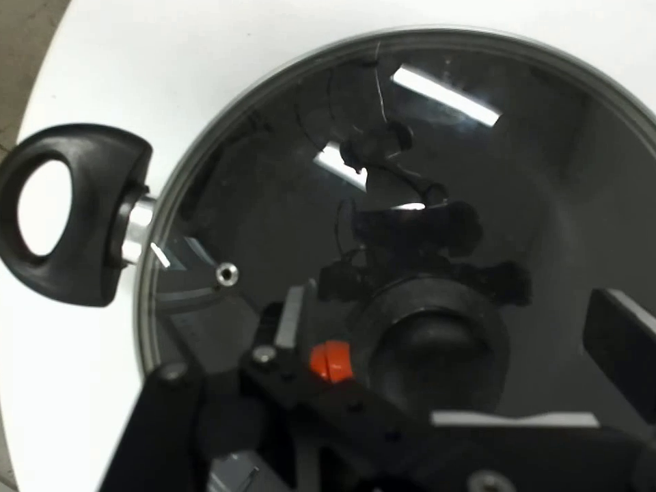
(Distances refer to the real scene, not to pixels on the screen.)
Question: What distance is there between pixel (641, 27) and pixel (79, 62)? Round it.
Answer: 34 cm

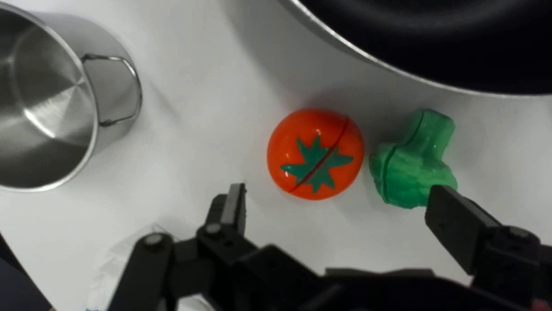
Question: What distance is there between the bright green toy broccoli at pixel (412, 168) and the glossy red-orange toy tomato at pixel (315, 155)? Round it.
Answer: 6 cm

